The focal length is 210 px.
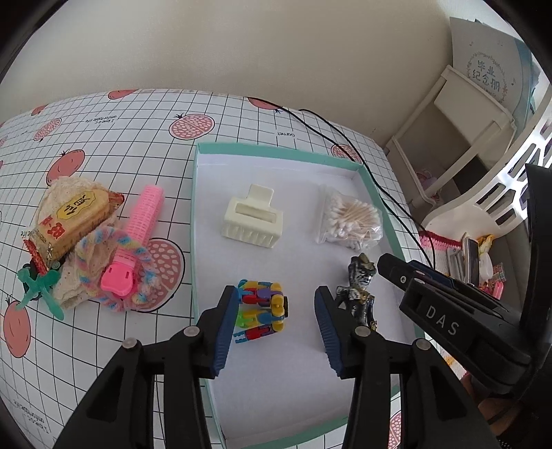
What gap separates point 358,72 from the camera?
12.99 inches

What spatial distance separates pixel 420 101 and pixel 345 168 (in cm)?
36.4

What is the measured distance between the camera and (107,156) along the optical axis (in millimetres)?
194

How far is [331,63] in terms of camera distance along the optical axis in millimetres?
319

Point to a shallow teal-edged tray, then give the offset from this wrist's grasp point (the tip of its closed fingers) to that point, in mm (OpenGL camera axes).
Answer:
[207, 242], offset (-62, 30, -57)

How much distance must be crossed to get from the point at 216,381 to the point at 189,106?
37.1 cm

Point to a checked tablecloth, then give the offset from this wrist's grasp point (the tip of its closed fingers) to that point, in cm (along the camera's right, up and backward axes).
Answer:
[114, 145], offset (-21.5, 15.8, -7.3)

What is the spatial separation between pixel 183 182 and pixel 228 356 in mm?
179

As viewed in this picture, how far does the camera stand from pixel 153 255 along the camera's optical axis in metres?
0.168

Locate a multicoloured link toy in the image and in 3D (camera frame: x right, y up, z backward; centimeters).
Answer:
(265, 306), at (-0.7, -5.0, -14.6)

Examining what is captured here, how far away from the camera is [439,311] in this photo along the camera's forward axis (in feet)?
0.240

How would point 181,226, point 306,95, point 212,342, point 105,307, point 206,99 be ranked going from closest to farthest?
point 212,342 < point 105,307 < point 181,226 < point 206,99 < point 306,95

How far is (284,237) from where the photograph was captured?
216mm

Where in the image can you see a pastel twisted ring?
(114, 276)

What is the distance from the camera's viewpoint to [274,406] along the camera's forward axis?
13.8 cm

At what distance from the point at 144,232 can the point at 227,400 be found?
15.5 centimetres

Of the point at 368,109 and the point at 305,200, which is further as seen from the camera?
the point at 368,109

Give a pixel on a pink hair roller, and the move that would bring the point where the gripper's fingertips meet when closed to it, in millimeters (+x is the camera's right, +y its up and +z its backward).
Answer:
(145,215), offset (-111, 54, -26)

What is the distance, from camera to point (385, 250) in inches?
9.66

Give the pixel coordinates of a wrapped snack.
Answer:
(69,221)

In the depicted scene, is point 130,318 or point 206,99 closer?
point 130,318

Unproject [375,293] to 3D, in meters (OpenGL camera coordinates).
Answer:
(0.117, -0.064, -0.221)

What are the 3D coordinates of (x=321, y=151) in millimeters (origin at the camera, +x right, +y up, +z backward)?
(74, 139, -316)
